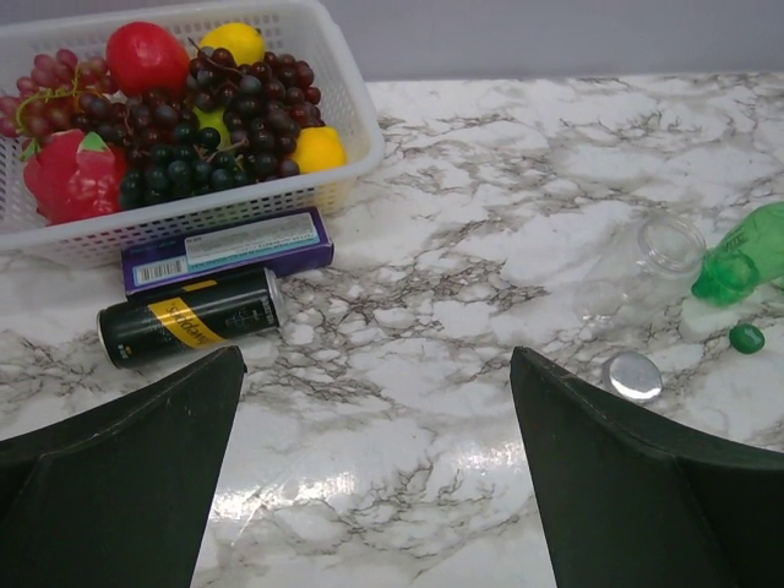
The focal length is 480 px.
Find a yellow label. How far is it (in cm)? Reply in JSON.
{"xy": [175, 315], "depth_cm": 39.3}
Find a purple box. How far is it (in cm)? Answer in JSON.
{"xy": [289, 244], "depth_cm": 45.2}
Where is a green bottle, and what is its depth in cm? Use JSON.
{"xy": [747, 260], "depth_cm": 44.6}
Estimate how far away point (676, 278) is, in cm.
47.9
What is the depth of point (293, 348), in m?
0.448
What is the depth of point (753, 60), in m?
0.700
